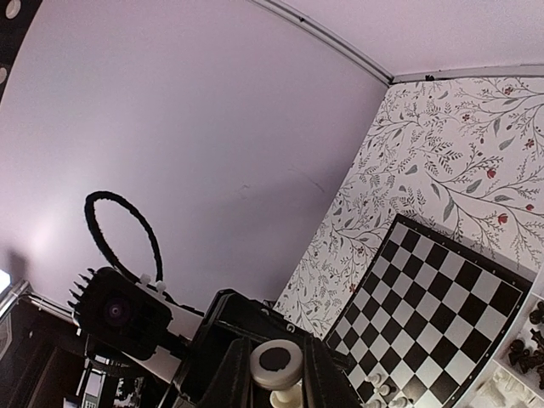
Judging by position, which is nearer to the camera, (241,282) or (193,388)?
(193,388)

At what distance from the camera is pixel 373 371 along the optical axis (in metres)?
0.363

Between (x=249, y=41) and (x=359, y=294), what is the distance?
60.4cm

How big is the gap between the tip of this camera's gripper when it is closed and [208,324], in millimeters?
80

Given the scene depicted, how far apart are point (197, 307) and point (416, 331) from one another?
2.106ft

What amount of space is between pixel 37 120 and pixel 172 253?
1.693ft

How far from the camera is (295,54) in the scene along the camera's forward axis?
0.656 metres

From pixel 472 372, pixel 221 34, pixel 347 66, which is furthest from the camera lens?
pixel 347 66

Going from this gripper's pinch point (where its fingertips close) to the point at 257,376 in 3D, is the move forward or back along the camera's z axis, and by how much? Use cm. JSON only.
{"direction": "back", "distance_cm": 2.3}

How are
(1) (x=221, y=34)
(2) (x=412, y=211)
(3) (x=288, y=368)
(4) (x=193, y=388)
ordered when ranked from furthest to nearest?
1. (1) (x=221, y=34)
2. (2) (x=412, y=211)
3. (4) (x=193, y=388)
4. (3) (x=288, y=368)

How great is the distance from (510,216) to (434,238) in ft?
0.388

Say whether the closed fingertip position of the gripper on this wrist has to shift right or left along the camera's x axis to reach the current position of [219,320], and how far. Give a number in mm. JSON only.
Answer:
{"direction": "left", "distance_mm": 32}

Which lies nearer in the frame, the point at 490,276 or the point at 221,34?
the point at 490,276

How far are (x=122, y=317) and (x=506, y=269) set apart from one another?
36.6 centimetres

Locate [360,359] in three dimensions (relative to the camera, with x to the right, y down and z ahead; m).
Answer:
(0.138, 0.247, 0.398)

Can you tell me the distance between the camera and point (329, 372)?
0.069 metres

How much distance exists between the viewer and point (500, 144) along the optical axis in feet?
1.071

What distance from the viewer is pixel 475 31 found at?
0.329 m

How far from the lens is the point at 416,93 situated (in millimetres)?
553

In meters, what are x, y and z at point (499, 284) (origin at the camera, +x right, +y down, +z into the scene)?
(0.259, 0.094, 0.254)

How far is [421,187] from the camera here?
45.9 centimetres

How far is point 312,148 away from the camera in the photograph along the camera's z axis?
73.7 cm

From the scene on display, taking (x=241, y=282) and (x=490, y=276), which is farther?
(x=241, y=282)

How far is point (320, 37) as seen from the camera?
2.109 feet

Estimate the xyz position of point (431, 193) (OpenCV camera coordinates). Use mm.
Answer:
(261, -15, 432)

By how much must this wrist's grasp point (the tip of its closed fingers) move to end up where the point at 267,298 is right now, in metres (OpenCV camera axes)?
(-0.020, 0.237, 0.748)

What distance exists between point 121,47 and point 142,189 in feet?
1.179
